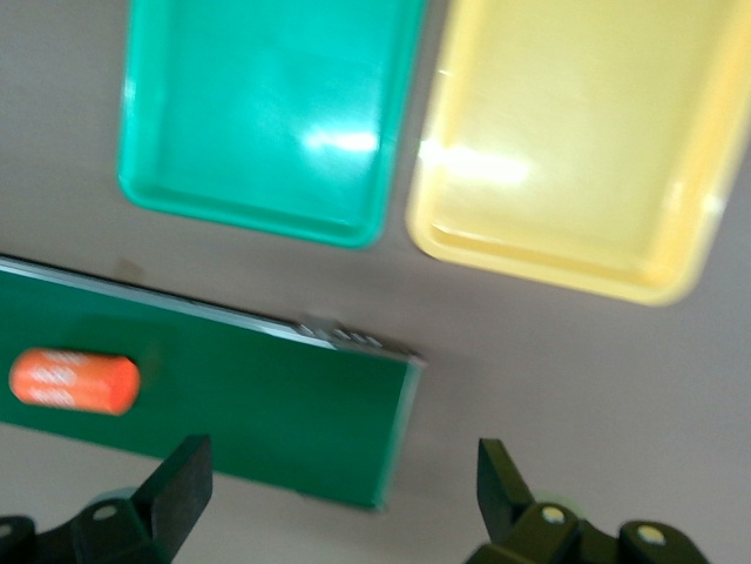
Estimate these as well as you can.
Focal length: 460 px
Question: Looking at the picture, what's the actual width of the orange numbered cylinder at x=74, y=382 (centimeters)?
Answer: around 4.8 centimeters

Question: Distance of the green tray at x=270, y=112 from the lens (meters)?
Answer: around 0.429 meters

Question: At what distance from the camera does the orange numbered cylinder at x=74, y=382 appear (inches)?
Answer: around 14.4 inches

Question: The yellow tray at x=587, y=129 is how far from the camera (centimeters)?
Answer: around 41.6 centimeters

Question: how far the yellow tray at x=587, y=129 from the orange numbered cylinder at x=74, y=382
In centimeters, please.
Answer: around 49.5 centimeters

